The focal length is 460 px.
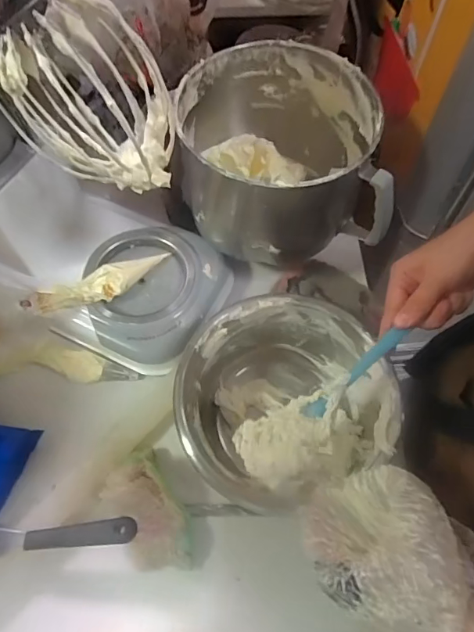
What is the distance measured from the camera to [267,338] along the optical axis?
1.904 ft

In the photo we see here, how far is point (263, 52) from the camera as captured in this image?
570mm

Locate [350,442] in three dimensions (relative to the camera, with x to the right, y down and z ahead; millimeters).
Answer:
(125, 140, 515)

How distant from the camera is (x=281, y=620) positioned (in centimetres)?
47.3

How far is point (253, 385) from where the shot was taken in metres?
0.58

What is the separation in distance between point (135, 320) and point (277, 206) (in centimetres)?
22.7

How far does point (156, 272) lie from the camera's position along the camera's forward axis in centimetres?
62.4

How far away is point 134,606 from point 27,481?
17.4 cm

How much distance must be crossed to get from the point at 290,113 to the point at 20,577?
25.28 inches

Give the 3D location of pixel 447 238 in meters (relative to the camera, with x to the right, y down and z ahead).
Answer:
(0.196, -0.072, 0.432)

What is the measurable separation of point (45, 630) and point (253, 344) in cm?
37.2

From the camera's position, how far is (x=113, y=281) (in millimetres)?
589

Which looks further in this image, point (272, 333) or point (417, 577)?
point (272, 333)

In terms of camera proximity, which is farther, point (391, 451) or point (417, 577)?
point (391, 451)

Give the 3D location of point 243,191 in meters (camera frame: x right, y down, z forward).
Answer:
(0.007, -0.127, 0.474)

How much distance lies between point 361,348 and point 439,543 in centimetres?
22.4

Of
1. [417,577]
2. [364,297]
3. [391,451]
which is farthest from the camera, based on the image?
[364,297]

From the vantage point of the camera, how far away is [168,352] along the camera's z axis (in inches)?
22.63

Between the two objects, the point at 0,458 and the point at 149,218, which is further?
the point at 149,218

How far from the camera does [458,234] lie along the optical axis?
0.43 meters

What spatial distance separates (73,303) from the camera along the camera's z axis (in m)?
0.57

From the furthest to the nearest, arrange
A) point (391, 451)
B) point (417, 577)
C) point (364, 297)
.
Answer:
point (364, 297) → point (391, 451) → point (417, 577)

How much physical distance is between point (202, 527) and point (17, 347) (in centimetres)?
32.4
